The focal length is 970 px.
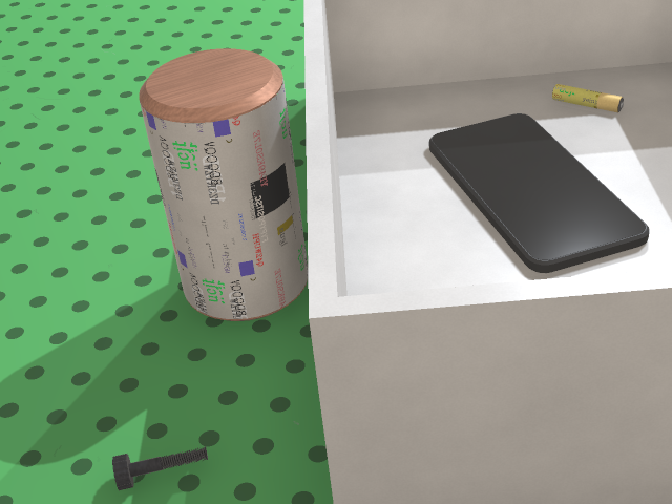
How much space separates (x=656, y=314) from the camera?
307 mm

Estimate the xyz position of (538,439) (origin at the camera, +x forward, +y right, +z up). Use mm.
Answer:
(340, 71, -66)

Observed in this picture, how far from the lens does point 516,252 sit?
1.662 feet

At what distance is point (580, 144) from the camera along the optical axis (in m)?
0.590

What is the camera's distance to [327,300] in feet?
1.015

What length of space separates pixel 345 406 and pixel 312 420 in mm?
107

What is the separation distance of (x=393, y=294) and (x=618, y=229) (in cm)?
23.6

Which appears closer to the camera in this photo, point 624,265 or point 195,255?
point 195,255

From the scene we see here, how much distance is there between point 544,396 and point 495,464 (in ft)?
0.120

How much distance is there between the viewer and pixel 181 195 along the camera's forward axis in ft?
1.458

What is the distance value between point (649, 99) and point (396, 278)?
0.788ft

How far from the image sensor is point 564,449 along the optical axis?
13.55 inches

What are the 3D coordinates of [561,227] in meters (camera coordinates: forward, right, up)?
(0.511, 0.119, 0.013)

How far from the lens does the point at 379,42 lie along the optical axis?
25.50 inches

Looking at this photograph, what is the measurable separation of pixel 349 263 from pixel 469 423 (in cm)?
19.2

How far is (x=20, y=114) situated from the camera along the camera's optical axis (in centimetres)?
68.9

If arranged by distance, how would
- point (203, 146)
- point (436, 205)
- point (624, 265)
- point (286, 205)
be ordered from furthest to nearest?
1. point (436, 205)
2. point (624, 265)
3. point (286, 205)
4. point (203, 146)

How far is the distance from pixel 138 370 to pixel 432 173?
8.47 inches

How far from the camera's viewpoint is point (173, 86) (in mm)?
434

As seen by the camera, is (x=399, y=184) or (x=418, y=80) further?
(x=418, y=80)

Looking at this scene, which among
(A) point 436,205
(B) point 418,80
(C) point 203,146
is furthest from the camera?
(B) point 418,80

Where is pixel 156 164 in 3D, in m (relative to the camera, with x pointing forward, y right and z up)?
(0.447, -0.083, 0.041)
